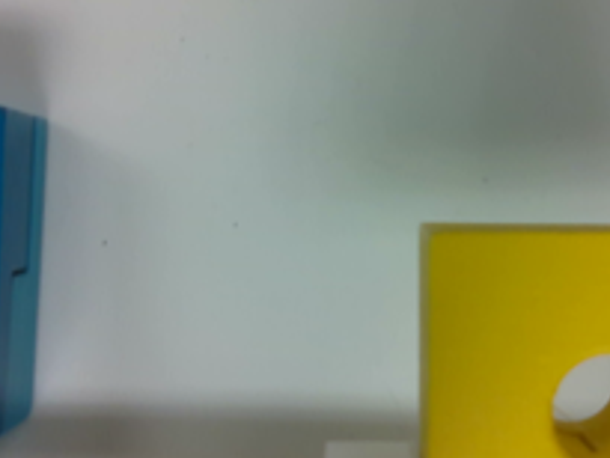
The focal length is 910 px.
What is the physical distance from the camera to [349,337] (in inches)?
8.22

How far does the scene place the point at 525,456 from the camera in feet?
0.372

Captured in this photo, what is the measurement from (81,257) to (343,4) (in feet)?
0.270

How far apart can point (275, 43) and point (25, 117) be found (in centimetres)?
5.6

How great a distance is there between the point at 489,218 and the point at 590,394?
0.045 metres

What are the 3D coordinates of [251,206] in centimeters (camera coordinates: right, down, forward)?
(-1.2, -0.5, 20.9)

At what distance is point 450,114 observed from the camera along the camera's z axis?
8.13 inches

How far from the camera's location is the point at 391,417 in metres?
0.209

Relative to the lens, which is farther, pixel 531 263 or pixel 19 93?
pixel 19 93

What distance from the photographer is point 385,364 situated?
209 mm

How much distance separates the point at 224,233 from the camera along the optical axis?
20.9 cm

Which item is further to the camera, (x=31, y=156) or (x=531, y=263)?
(x=31, y=156)

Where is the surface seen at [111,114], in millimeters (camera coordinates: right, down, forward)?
(-43, -26, 209)

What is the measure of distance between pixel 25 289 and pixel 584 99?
5.16 inches

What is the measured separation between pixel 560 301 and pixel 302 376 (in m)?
0.106

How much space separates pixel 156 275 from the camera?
0.210 m

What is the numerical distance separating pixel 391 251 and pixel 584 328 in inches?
3.84

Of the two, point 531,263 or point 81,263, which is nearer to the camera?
point 531,263

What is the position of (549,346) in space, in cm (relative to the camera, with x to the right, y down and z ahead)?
(3.0, 1.5, 11.2)

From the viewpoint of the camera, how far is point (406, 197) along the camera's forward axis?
207mm

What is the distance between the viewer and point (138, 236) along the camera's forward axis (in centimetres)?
21.0
